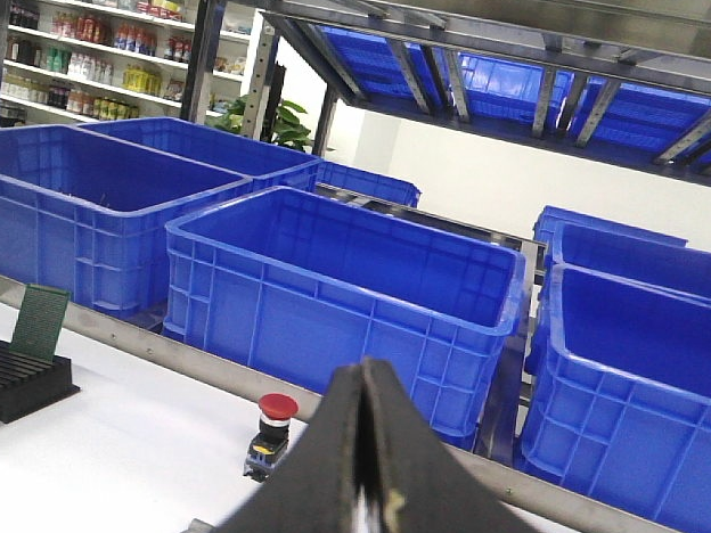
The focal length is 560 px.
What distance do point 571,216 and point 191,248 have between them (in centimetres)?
144.2

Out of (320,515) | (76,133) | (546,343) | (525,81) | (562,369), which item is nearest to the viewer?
(320,515)

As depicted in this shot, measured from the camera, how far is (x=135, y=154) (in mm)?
1042

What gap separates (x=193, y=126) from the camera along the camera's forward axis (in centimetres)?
136.1

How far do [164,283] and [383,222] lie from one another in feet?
1.147

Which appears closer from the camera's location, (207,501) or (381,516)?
(381,516)

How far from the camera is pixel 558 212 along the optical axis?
1.843 meters

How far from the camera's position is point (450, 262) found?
892 mm

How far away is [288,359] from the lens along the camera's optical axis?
68.0 cm

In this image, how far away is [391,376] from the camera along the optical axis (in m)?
0.104

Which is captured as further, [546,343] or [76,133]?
[76,133]

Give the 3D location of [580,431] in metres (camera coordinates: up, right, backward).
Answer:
(-0.167, 0.228, -0.580)

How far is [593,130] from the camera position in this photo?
2.003 meters

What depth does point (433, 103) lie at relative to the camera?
2.364m

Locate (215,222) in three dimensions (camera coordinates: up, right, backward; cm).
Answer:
(6.2, -19.6, -78.4)

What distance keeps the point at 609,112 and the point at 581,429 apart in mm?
1565

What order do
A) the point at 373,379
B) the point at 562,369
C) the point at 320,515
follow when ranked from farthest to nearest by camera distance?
the point at 562,369, the point at 373,379, the point at 320,515

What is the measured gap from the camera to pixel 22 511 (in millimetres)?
442

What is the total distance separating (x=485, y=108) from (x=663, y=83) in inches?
34.39

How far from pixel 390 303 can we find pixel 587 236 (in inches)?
25.52

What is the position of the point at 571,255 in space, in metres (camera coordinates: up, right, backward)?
(0.022, 0.423, -1.108)

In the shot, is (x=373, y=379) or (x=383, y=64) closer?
(x=373, y=379)

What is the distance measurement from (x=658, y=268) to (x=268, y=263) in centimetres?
79.5
